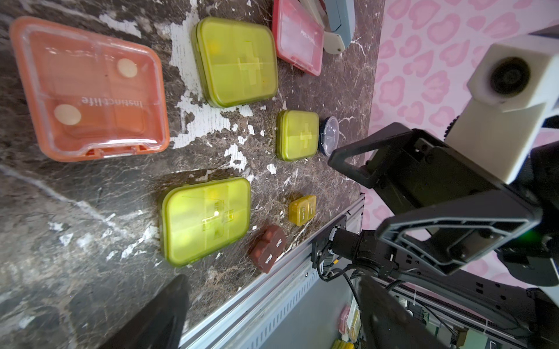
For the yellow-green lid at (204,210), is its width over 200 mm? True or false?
False
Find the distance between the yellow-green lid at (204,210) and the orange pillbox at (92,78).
119 mm
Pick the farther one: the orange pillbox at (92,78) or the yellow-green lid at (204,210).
The yellow-green lid
